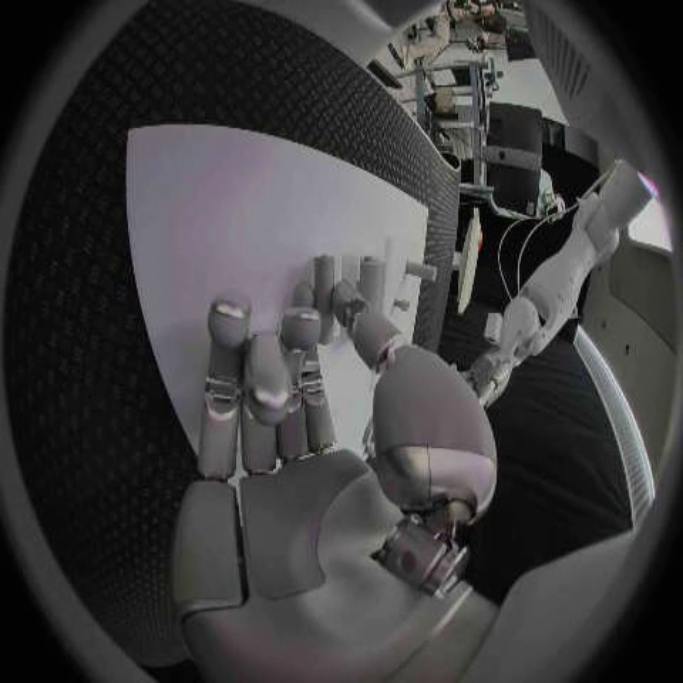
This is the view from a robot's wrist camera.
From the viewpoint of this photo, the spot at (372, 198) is 0.170 meters away.
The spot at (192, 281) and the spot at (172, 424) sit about 0.074 meters from each other.
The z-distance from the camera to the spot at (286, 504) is 0.062 meters.
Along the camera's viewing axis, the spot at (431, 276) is 0.228 meters out.
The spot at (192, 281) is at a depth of 0.082 meters.
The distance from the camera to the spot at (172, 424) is 0.090 meters.
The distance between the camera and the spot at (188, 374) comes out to 0.091 meters.
